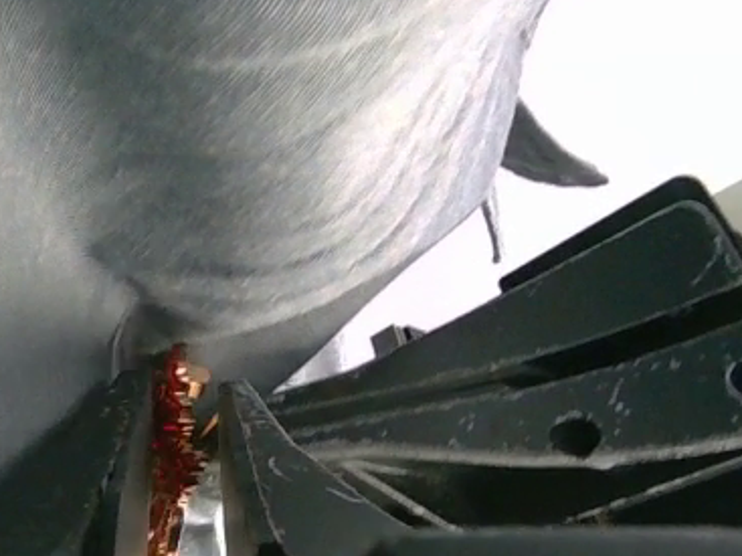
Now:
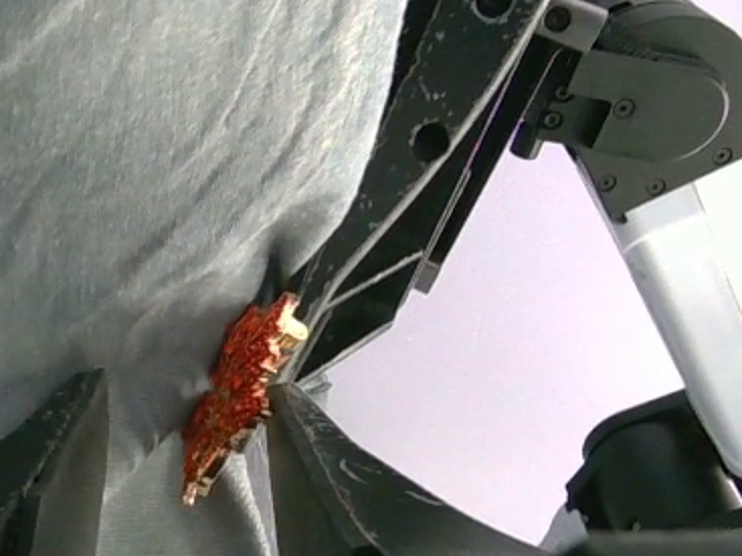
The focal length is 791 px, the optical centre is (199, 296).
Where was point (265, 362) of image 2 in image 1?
moved
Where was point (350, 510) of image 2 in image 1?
on the gripper
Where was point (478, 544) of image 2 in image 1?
on the gripper
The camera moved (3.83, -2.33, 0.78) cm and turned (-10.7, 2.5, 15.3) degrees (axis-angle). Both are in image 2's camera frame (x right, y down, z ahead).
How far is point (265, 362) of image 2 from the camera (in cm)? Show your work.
Match in image 1: it moved, so can't triangulate
Depth by eye ~ 15.8 cm
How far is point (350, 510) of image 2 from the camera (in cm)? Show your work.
Match in image 1: it moves with the camera, so can't triangulate
Depth by eye ~ 8.4 cm
